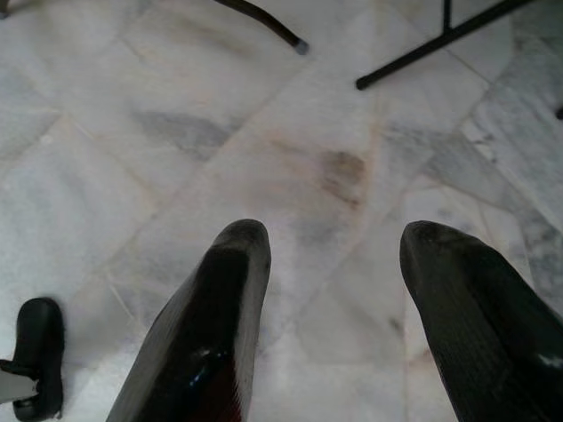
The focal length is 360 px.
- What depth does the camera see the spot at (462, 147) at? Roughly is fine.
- around 0.73 m
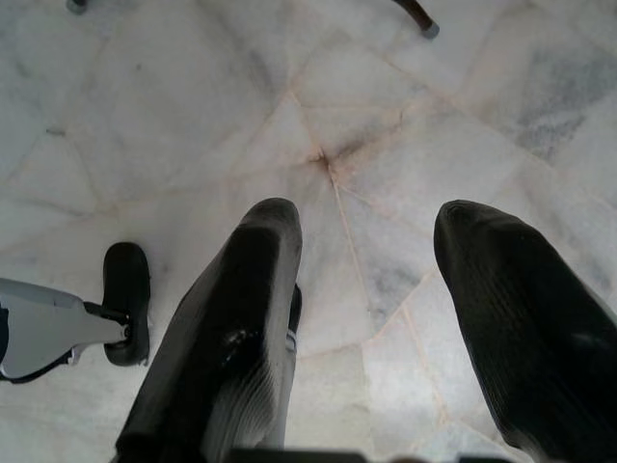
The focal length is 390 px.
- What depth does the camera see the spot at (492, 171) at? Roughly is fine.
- around 0.69 m
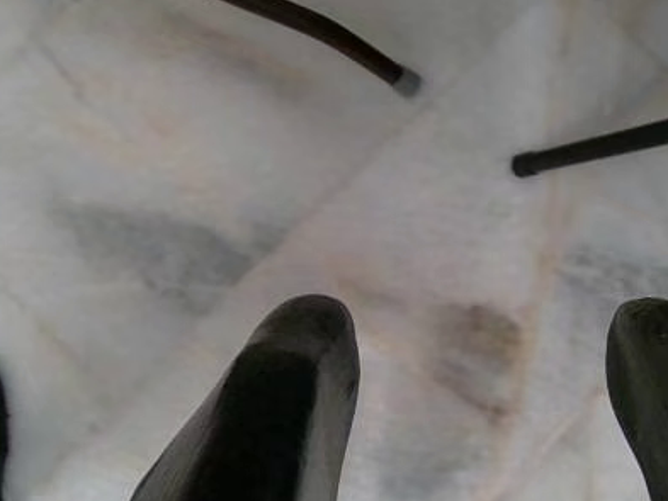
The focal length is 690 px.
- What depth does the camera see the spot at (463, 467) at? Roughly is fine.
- around 0.64 m
